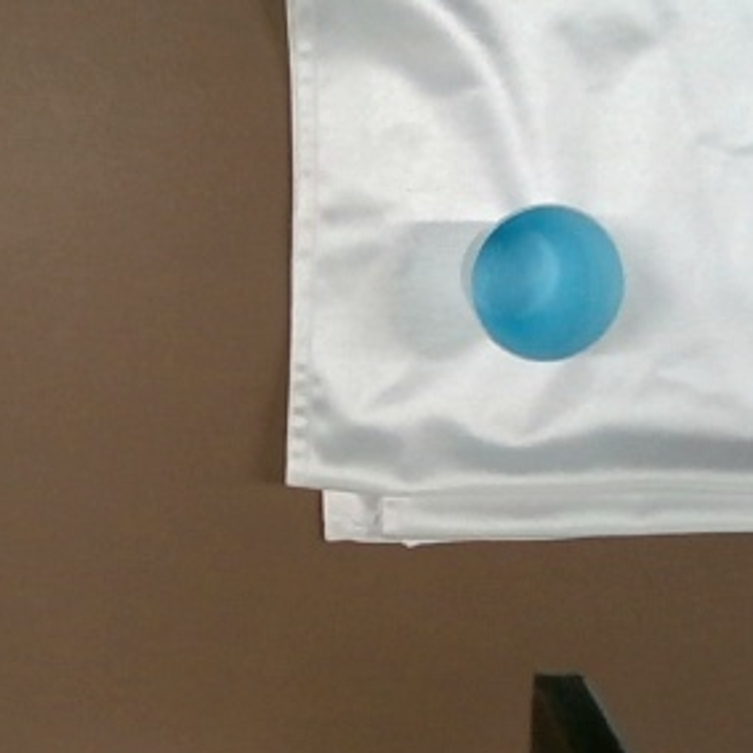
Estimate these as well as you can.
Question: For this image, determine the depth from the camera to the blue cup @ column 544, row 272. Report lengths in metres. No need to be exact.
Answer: 0.49m

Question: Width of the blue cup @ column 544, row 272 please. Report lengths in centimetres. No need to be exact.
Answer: 7cm

